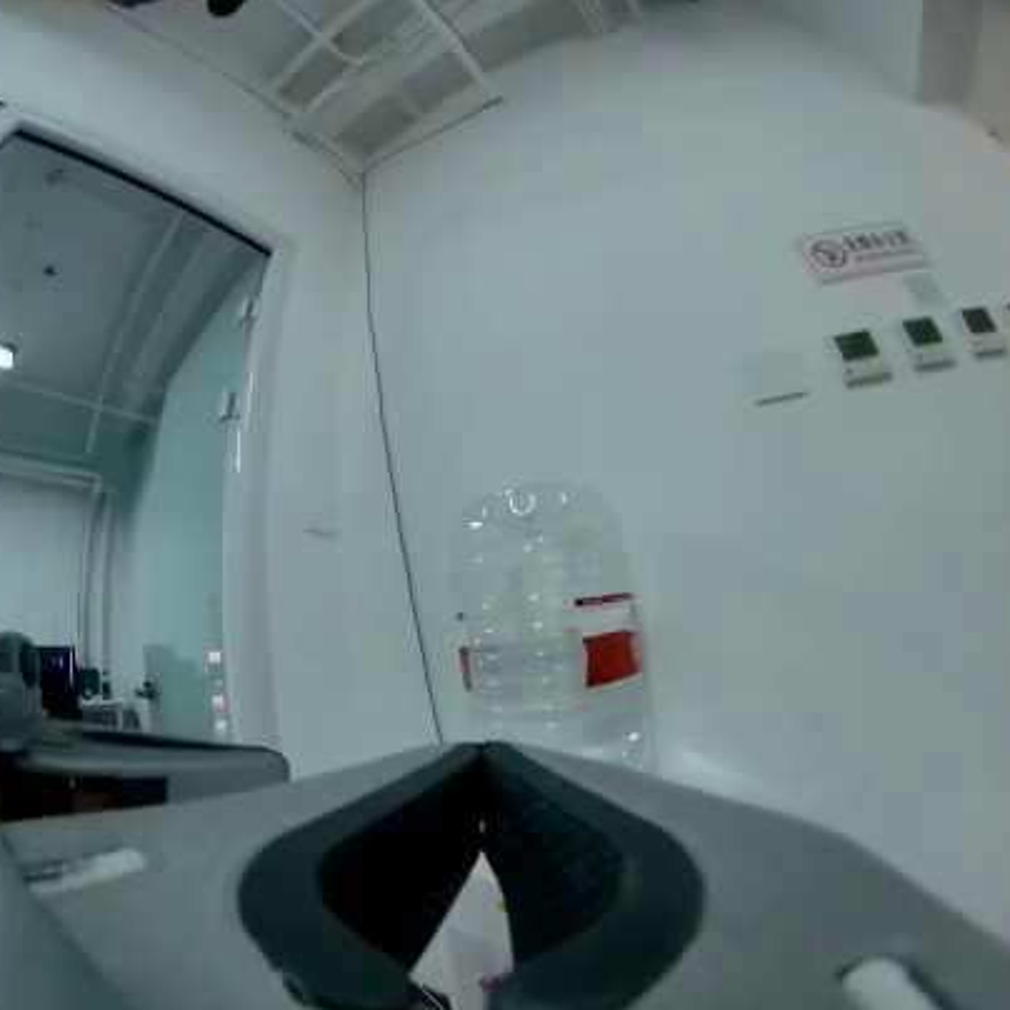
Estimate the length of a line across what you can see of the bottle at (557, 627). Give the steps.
Actual size ≈ 23.0 cm
Edges: (459, 638), (638, 619)
Apparent size = √((638 − 459)² + (638 − 619)²) = 180 px
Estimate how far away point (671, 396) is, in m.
0.591
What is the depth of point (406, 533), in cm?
85.9
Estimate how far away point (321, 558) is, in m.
0.919
